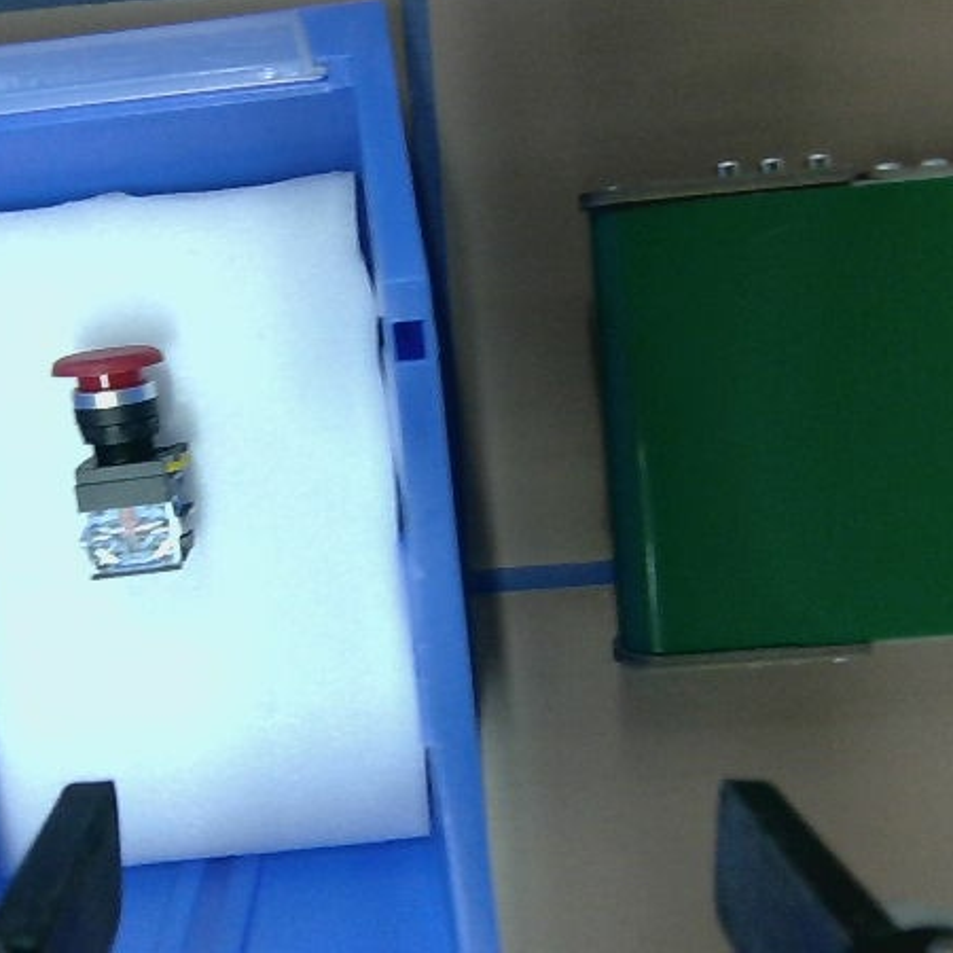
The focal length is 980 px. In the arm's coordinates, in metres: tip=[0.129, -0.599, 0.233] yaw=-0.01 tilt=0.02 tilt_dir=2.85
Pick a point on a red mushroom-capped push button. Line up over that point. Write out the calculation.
Red mushroom-capped push button: pixel (106, 369)
Going straight down, the gripper lands at: (408, 625)
Offset right in the image ≈ -0.097 m
Offset up in the image ≈ 0.067 m
Image right, in the arm's axes = (cos(yaw), sin(yaw)) = (cos(-0.01), sin(-0.01)) = (1.000, -0.010)
Image up, in the arm's axes = (-sin(yaw), cos(yaw)) = (0.010, 1.000)
Move = offset right × image right + offset up × image up = -0.097 × (1.000, -0.010) + 0.067 × (0.010, 1.000) = (-0.096, 0.068) m
New position = tip + move = (0.129, -0.599) + (-0.096, 0.068) = (0.033, -0.531) m
Distance to move = √((-0.096)² + 0.068²) = 0.118 m
Lined up already (within 0.02 m)? 0.118 ≥ 0.02, so no
